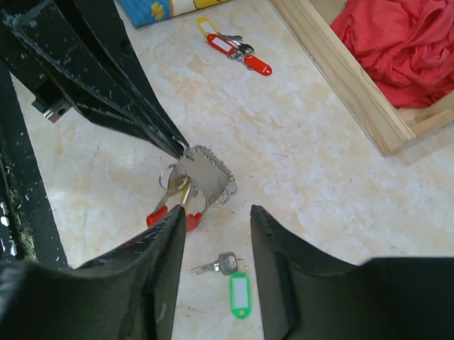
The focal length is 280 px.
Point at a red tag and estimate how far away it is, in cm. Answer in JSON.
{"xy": [252, 61], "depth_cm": 43.1}
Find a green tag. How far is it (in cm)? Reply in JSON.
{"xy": [240, 290], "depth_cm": 30.8}
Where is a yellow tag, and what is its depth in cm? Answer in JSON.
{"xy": [207, 27], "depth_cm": 44.5}
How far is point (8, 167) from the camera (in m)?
0.33
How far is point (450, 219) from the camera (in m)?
0.39
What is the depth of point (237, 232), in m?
0.33
